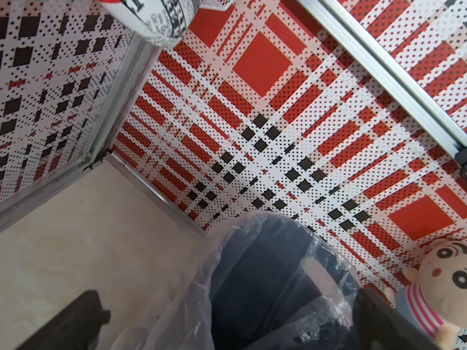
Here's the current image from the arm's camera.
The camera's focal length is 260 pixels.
Prompt: From where this photo was taken, how far away is the doll? [cm] Roughly is fine. Leave out the unit.
Response: 37

Prompt: Sideways adjustment for the doll? [cm] Roughly is fine.
Response: right by 33

